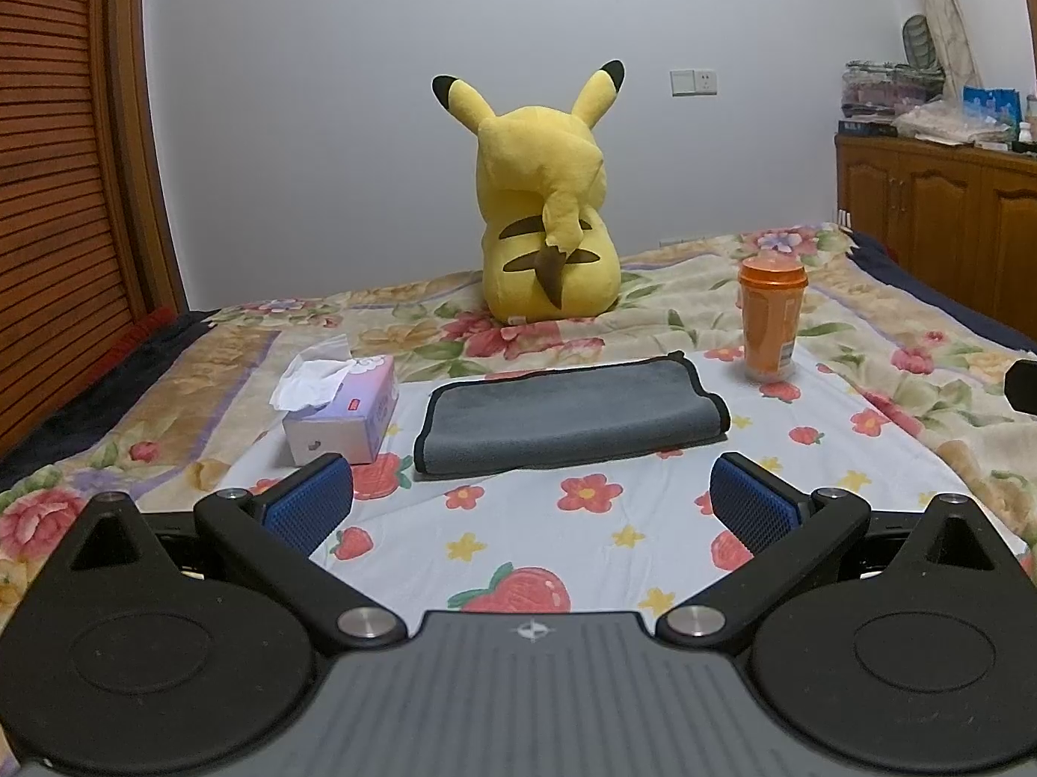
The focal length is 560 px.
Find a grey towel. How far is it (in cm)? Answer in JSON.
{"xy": [568, 415], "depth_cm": 56.2}
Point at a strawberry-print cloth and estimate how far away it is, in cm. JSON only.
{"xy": [531, 530], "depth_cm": 42.1}
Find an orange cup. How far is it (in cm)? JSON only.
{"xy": [771, 317], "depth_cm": 57.9}
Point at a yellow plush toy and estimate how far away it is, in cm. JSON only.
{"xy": [546, 209], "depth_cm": 84.7}
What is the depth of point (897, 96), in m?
1.496
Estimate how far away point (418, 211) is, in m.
1.850
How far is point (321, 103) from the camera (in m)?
1.687
